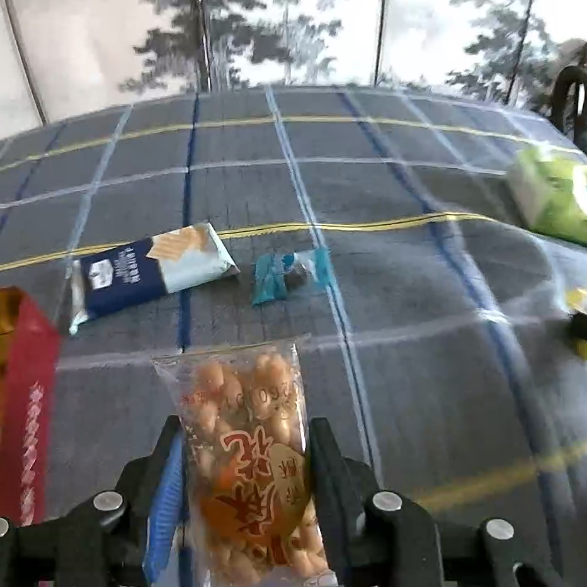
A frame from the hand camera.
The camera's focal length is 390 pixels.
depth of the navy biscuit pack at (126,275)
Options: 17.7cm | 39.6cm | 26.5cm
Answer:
26.5cm
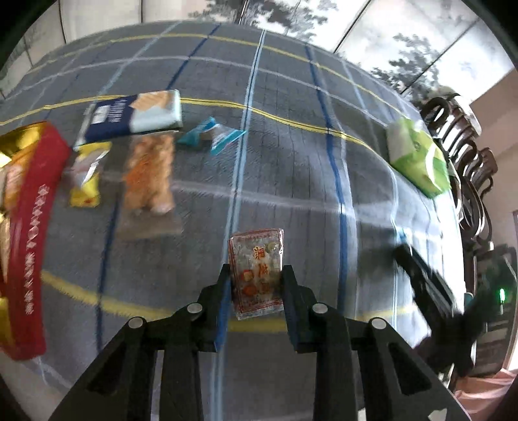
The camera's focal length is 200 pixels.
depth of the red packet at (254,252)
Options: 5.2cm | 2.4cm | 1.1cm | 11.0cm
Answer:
11.0cm
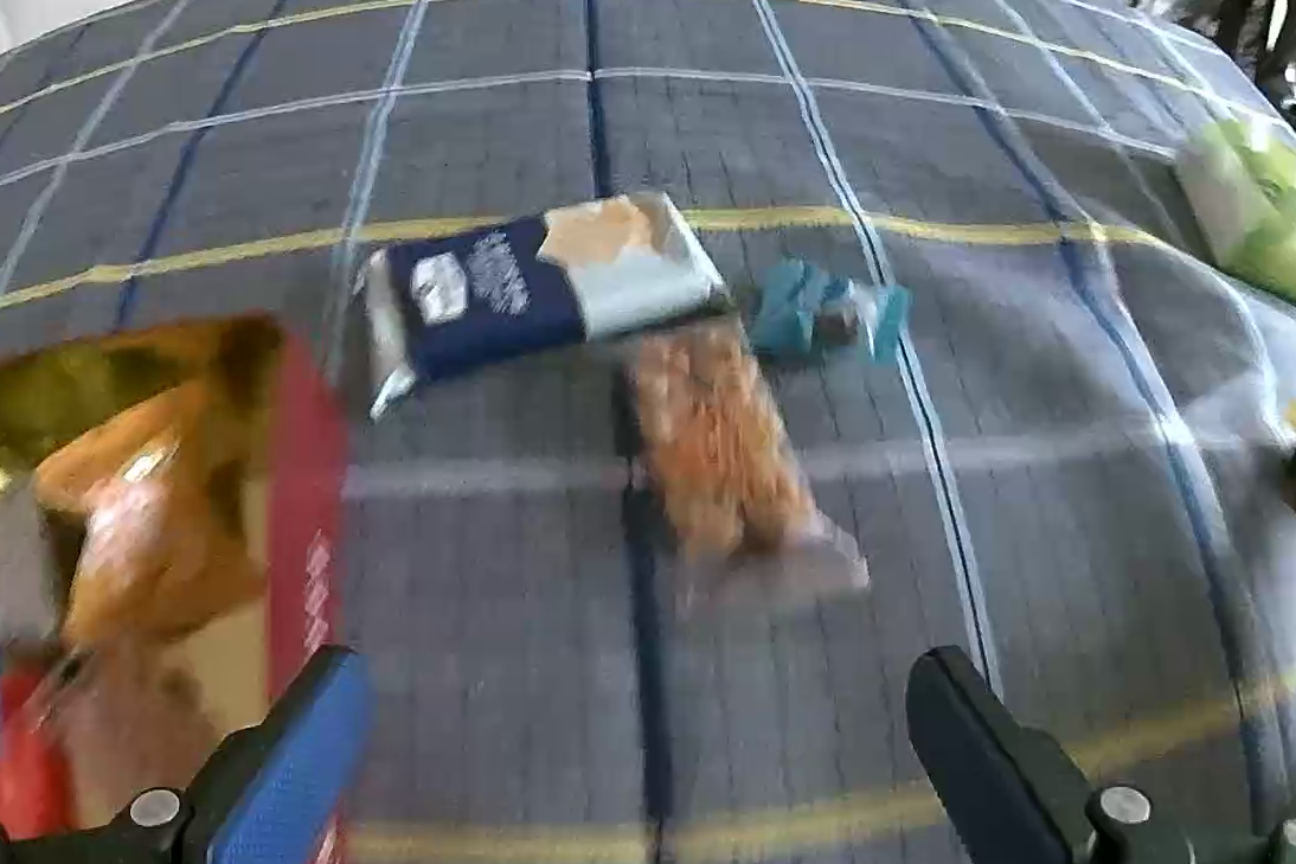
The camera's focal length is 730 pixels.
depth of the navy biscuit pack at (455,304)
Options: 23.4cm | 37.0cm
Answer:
23.4cm
